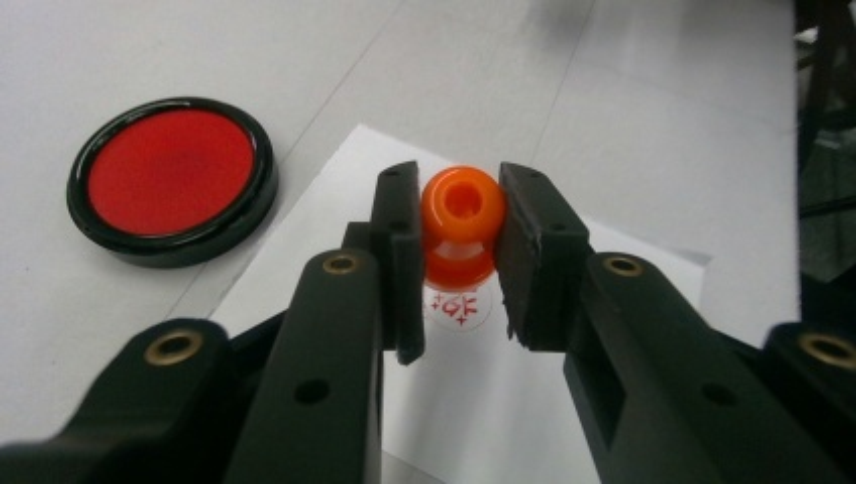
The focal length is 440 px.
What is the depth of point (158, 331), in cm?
6.2
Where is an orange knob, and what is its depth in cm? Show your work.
Position in the image: (461, 196)
Edges: (462, 166), (462, 289)
Size in the image = 289 - 166 = 123 px
Actual size ≈ 3.0 cm
Distance = focal length × actual size / size in the image = 440 × 3.0 / 123 = 10.7 cm
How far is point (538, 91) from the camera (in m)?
0.202
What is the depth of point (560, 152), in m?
0.186
